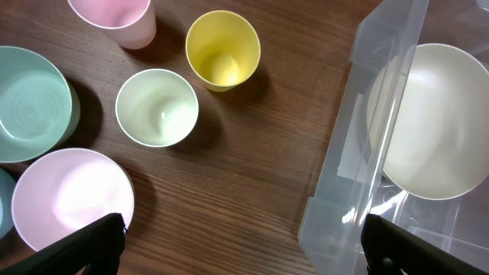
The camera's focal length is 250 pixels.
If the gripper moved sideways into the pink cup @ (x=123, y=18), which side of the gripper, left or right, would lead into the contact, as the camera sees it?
left
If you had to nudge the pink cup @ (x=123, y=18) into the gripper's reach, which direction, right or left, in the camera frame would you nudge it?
right
